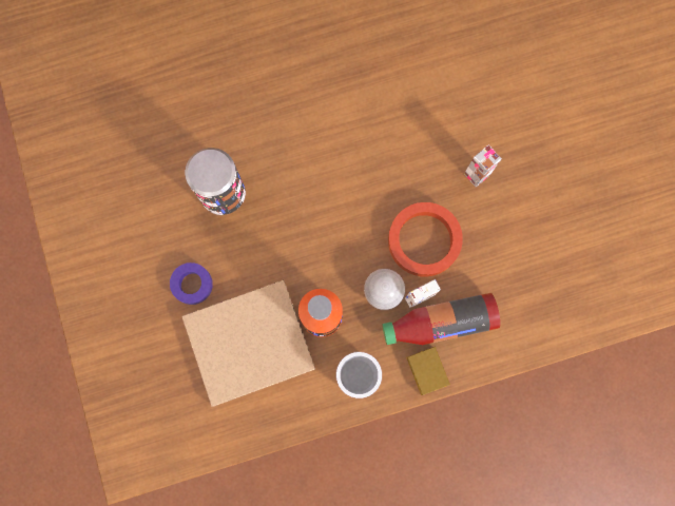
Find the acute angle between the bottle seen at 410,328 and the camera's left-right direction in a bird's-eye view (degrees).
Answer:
12
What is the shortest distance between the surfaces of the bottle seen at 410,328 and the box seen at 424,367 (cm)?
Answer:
0.5
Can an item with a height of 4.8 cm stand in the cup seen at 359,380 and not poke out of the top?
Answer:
yes
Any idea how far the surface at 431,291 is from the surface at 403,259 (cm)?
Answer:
7.9
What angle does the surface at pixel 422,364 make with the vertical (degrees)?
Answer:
90
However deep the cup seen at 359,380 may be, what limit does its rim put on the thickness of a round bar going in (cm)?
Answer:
5.0
